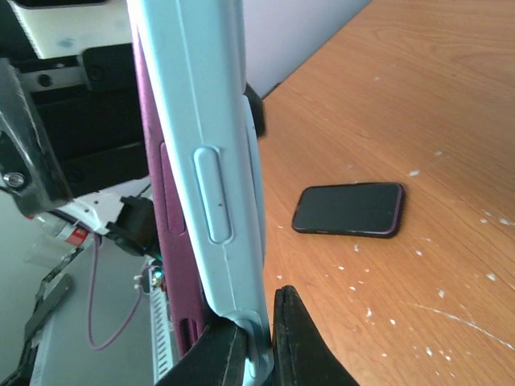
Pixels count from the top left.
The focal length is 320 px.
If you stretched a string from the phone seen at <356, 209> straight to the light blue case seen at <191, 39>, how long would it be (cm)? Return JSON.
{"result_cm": 39.3}
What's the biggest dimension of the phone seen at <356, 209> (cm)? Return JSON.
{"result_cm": 14.9}
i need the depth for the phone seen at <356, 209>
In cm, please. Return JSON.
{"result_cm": 40.8}
